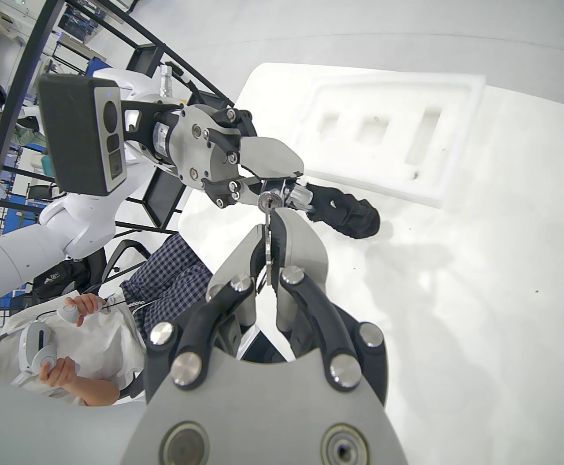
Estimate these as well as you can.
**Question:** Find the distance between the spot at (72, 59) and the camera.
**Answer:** Approx. 3.73 m.

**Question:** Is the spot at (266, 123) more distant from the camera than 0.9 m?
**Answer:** No.

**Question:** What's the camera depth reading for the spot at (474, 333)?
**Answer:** Approx. 0.26 m.

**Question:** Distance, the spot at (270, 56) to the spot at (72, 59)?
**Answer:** Approx. 4.92 m.

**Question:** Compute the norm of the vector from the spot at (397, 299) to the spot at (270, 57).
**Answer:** Approx. 1.83 m.

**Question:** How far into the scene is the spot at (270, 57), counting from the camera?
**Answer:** Approx. 1.52 m.

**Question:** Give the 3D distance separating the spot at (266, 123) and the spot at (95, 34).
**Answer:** Approx. 6.74 m.

